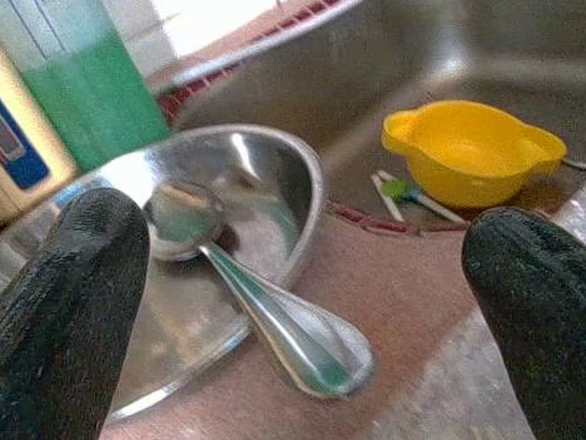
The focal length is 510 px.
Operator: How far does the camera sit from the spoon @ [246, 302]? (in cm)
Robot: It's 14.3 cm away.
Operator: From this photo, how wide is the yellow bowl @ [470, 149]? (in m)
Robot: 0.130 m
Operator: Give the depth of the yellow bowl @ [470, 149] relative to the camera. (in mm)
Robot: I'd say 429 mm.
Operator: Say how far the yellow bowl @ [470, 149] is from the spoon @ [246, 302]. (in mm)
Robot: About 343 mm apart.
